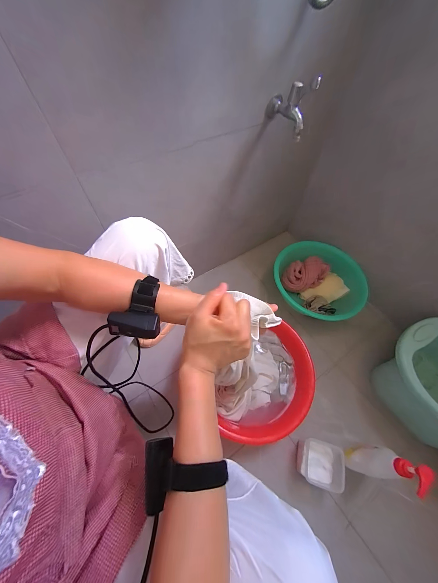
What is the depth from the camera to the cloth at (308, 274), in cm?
90.8
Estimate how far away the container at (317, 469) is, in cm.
61.0
